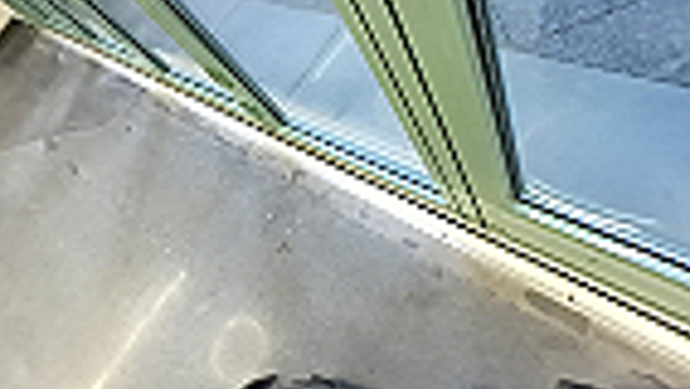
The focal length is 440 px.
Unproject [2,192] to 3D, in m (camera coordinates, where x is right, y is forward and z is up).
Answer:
(-1.939, 2.540, 0.014)

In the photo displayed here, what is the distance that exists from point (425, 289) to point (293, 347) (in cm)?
44.6

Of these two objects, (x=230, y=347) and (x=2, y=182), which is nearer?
(x=230, y=347)

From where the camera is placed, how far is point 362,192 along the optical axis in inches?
56.74

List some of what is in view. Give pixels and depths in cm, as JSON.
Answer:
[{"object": "sill", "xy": [366, 192], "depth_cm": 143.1}, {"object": "floor", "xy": [133, 240], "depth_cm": 186.7}]

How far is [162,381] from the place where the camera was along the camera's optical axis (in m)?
1.51

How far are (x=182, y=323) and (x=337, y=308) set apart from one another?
0.61 m

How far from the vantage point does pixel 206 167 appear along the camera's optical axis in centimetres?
184.9

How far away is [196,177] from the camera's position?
185.2 centimetres

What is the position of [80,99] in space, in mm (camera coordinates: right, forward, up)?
(-1536, 2586, 552)

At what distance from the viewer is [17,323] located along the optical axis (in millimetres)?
1979

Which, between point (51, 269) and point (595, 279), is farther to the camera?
point (51, 269)

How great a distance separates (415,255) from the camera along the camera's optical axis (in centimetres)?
127.1

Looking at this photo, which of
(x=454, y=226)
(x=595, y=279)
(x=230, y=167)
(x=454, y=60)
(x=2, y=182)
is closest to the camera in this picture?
(x=454, y=60)

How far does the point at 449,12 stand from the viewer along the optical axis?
52.9 centimetres

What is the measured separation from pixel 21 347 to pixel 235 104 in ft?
4.50

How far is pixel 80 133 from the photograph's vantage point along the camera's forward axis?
7.965ft

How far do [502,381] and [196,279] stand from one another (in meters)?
1.09
